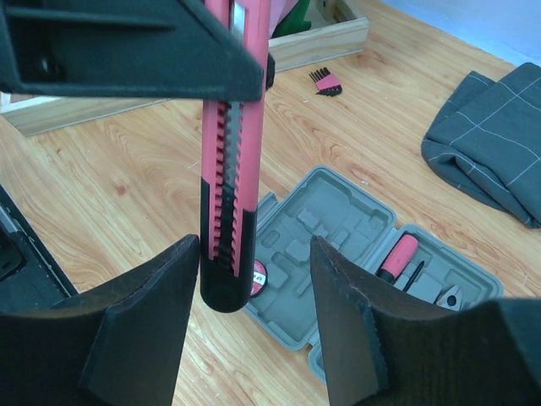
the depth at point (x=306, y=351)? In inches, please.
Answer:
Looks like 13.6 in.
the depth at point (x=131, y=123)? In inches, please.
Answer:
Looks like 19.9 in.
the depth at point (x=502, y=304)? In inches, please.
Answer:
Looks like 1.3 in.
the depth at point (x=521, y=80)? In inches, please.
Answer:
Looks like 19.6 in.
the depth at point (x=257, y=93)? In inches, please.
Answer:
Looks like 4.5 in.
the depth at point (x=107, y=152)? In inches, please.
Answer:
Looks like 18.9 in.
